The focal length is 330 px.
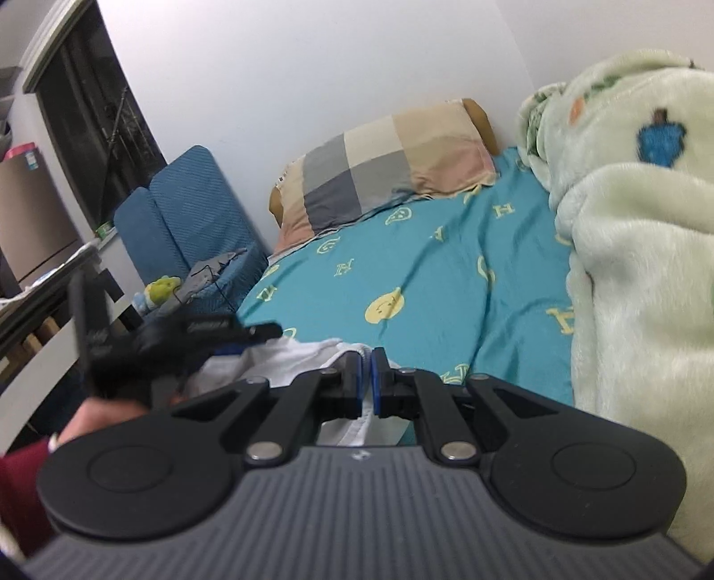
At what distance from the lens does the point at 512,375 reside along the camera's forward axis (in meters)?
0.304

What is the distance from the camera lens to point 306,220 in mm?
1018

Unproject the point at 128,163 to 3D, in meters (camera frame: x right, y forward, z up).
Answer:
(-1.297, 1.428, 0.628)

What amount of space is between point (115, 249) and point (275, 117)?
128.2 centimetres

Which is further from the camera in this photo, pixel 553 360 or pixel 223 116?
pixel 223 116

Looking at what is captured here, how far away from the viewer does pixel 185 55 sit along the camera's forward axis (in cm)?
105.9

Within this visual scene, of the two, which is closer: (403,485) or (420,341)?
(403,485)

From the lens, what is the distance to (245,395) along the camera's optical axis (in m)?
0.078

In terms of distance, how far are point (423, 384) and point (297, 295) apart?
24.66 inches

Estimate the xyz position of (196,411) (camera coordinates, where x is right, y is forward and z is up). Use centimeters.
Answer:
(-4.1, 7.0, -3.3)

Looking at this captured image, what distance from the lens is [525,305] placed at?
37.4cm

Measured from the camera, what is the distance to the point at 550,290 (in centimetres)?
36.9

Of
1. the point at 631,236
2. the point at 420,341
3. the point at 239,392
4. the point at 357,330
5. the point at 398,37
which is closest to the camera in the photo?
the point at 239,392

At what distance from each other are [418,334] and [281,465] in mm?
377

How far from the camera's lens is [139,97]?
115.2 centimetres

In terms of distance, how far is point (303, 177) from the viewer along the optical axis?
1072 mm

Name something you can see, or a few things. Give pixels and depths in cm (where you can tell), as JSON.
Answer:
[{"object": "blanket", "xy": [625, 268], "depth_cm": 14.7}, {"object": "shirt", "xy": [308, 362]}]

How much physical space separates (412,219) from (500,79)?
76.2 cm
